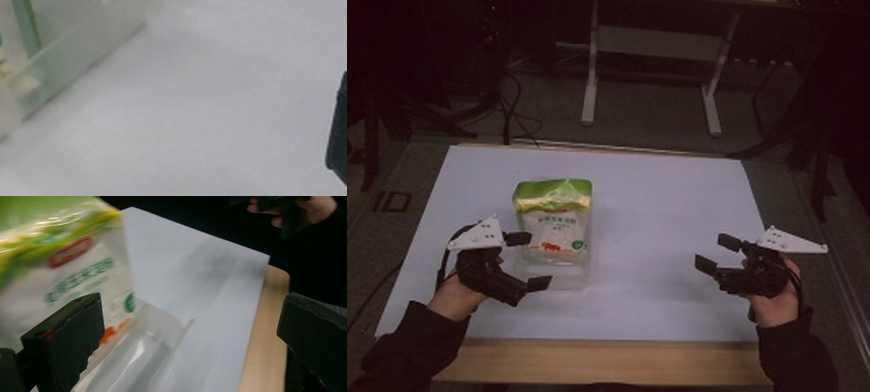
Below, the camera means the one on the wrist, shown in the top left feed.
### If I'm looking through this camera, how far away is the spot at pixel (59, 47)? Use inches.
About 12.9 inches.

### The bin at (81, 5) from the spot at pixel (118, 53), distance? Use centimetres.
Looks like 5.4 centimetres.

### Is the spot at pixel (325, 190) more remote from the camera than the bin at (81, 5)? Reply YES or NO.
NO

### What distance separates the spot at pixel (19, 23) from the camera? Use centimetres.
That's 30.7 centimetres.

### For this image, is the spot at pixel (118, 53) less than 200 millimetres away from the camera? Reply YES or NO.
NO

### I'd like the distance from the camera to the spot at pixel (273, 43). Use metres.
Estimated at 0.375 metres.

